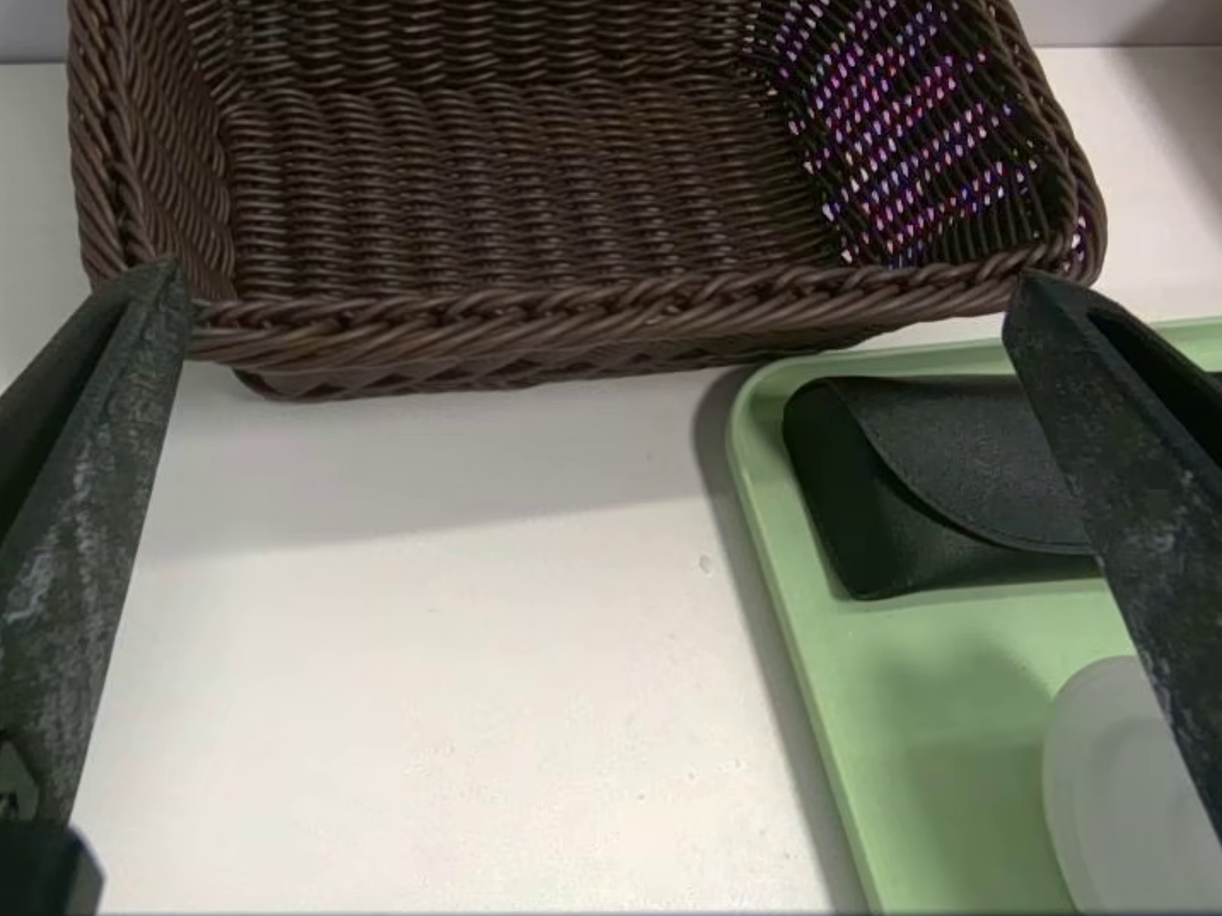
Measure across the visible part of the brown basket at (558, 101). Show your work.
Real size ~ 30.1 cm
Edges: (72, 119), (1039, 67)
Apparent size = sqrt((1039 - 72)**2 + (119 - 67)**2) = 968 px
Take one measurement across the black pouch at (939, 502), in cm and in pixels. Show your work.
Real size ~ 6.7 cm
Edges: (926, 379), (949, 588)
Apparent size = sqrt((949 - 926)**2 + (588 - 379)**2) = 210 px
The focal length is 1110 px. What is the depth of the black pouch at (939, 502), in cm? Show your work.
Distance from the camera = focal length * real size / apparent size = 1110 * 6.7 / 210 = 35.4 cm
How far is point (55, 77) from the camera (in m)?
0.43
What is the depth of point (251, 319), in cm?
26.9
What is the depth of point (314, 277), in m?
0.38
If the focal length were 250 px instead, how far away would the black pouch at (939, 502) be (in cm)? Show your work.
Distance from the camera = focal length * real size / apparent size = 250 * 6.7 / 210 = 8.0 cm
